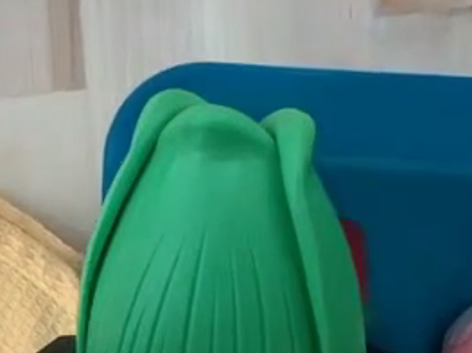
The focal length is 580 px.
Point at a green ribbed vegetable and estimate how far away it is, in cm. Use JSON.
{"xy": [223, 328], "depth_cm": 7.7}
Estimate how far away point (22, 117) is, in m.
0.183
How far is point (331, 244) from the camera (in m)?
0.078
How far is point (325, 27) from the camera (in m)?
0.173
